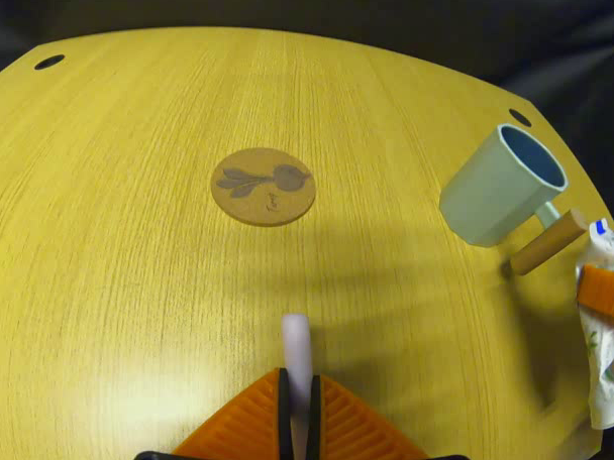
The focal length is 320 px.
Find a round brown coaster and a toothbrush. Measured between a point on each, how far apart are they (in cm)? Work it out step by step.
Round brown coaster: at (264, 186), depth ≈ 24.7 cm
Toothbrush: at (297, 347), depth ≈ 14.1 cm
Difference across the image ≈ 11.1 cm
Depth difference = 24.7 − 14.1 = 10.6 cm
Distance = √(difference across the image² + depth difference²) = √(11.1² + 10.6²) = 15.3 cm
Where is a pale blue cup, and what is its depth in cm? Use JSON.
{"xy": [505, 184], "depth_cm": 19.2}
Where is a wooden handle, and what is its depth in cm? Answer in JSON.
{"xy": [547, 242], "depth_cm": 18.3}
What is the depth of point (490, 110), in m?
0.430
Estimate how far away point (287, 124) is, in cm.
30.0
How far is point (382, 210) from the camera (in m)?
0.255
